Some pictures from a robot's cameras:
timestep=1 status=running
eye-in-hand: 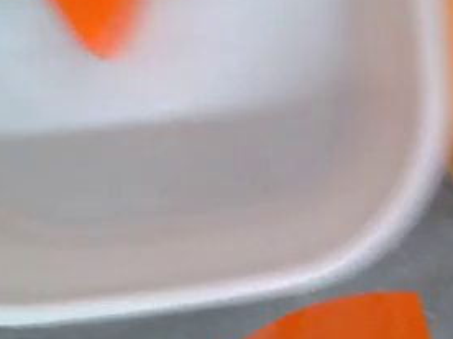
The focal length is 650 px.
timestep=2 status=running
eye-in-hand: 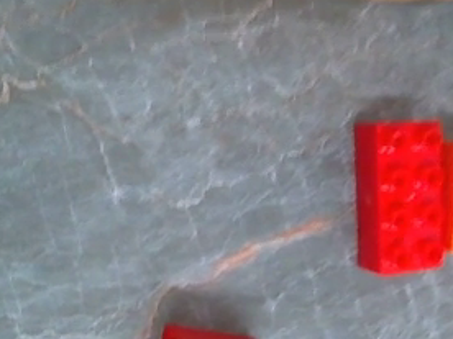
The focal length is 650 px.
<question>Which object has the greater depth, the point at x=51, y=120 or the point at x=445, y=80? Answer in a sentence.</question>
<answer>The point at x=445, y=80 is further away.</answer>
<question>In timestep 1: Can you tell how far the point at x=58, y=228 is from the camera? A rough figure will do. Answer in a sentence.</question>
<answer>Its depth is about 0.23 metres.</answer>
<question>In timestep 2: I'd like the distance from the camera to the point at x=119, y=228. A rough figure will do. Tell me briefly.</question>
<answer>Roughly 0.24 metres from the viewpoint.</answer>
